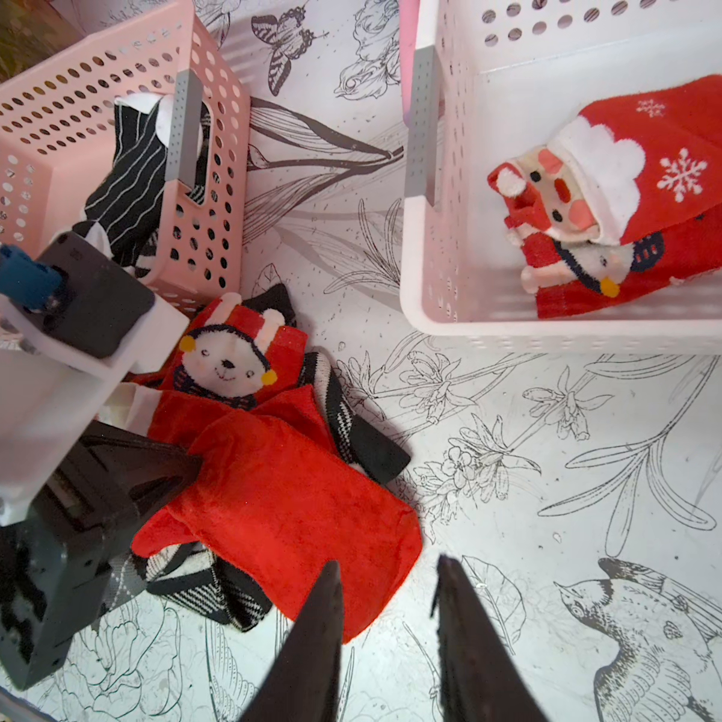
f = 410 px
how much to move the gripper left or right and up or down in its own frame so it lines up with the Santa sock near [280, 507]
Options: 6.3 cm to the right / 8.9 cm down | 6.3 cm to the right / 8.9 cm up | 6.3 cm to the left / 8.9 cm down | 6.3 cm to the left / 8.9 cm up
6.3 cm to the left / 8.9 cm down
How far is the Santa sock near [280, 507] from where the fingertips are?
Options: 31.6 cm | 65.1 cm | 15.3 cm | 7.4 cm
15.3 cm
